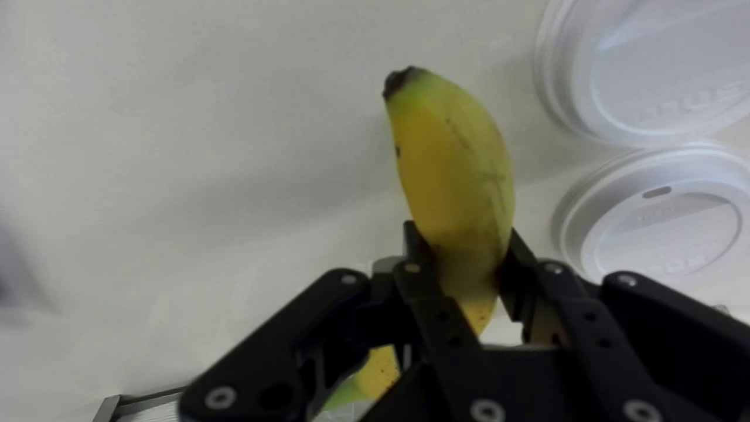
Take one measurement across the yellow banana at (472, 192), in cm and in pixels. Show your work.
Actual size ≈ 3.3 cm
Opposite edges: (410, 211), (512, 180)
Apparent size = √((512 − 410)² + (211 − 180)²) = 107 px
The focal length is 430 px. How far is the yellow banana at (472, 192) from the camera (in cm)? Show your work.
Distance from the camera = focal length × actual size / apparent size = 430 × 3.3 / 107 = 13.3 cm
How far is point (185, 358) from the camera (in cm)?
31.9
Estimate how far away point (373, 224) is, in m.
0.224
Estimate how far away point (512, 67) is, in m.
0.167
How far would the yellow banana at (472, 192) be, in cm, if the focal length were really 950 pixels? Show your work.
Distance from the camera = focal length × actual size / apparent size = 950 × 3.3 / 107 = 29.3 cm
